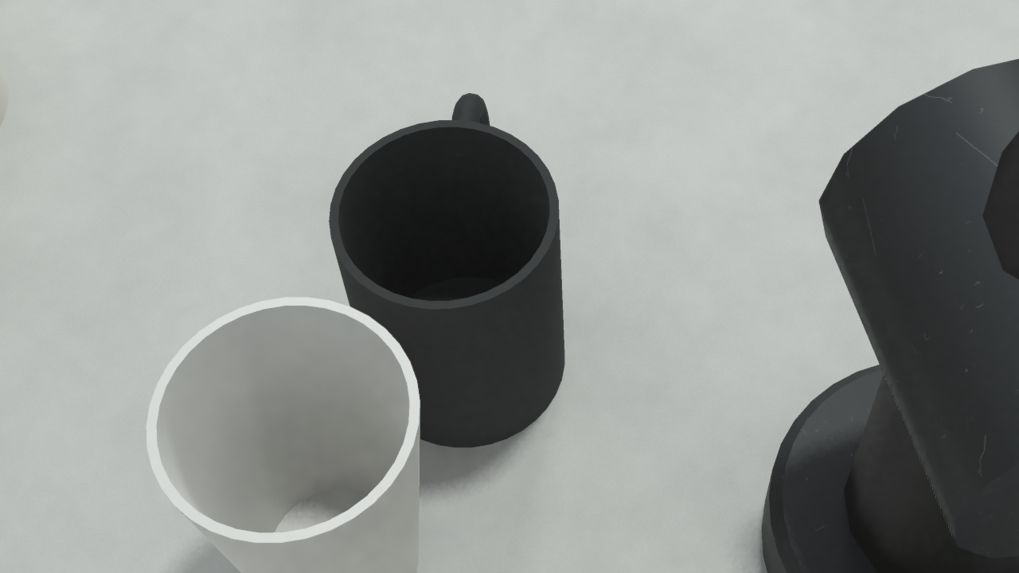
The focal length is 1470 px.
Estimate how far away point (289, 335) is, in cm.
45.8
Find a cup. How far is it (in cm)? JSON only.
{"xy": [293, 439], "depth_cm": 50.1}
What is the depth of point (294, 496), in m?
0.524
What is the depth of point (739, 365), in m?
0.553
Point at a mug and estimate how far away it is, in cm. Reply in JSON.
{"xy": [453, 245], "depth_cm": 55.6}
